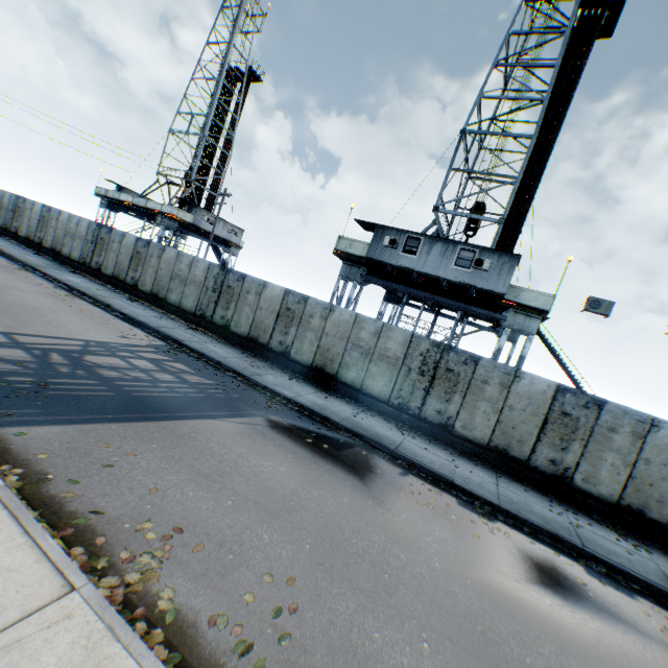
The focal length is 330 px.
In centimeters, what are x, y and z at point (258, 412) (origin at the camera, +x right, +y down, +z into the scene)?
(-217, 226, 959)

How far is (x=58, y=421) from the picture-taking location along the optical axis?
6078 millimetres

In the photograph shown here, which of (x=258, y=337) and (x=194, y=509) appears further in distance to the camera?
(x=258, y=337)

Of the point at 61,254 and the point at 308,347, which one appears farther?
the point at 61,254

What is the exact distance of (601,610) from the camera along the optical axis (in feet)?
20.0

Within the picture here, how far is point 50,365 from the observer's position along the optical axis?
26.5 ft

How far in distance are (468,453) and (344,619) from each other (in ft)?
28.7

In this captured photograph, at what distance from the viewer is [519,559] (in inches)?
267

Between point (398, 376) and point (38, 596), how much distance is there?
1106 centimetres

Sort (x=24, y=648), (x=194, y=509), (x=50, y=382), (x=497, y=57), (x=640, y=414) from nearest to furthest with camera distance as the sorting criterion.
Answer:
1. (x=24, y=648)
2. (x=194, y=509)
3. (x=50, y=382)
4. (x=640, y=414)
5. (x=497, y=57)

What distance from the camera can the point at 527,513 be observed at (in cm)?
866

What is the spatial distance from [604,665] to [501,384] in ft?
24.3

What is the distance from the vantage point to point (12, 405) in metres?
6.06

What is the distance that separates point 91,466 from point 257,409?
4804 mm

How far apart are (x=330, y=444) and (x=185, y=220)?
98.4ft

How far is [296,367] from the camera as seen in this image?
1463 centimetres

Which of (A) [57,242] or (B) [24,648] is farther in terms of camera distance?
(A) [57,242]

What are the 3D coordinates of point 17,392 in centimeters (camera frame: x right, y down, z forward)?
(-616, 115, 649)

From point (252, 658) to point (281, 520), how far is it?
214cm

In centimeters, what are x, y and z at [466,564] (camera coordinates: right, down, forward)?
(239, 417, 605)

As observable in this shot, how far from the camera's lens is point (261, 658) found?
341 centimetres

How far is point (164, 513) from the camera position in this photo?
15.8 feet

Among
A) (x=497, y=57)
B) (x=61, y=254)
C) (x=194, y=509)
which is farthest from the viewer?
(x=61, y=254)
